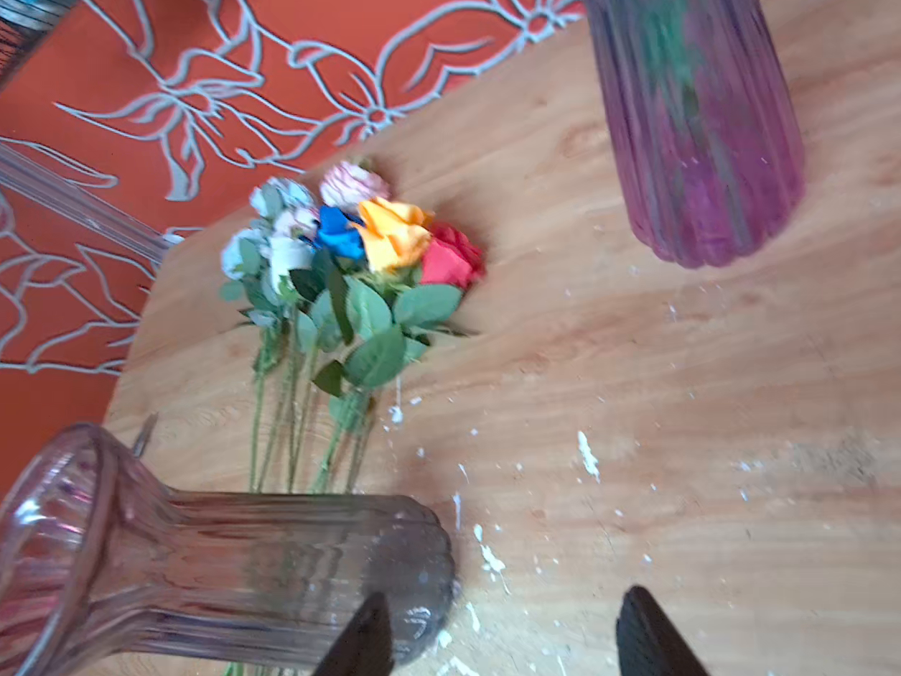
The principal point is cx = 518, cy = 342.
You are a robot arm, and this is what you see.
How would the fingertips need to move, in cm along the camera axes x right, y down, z forward, to reach the vase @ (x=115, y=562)? Give x, y, z. Answer: (-13.5, 2.3, 7.3)
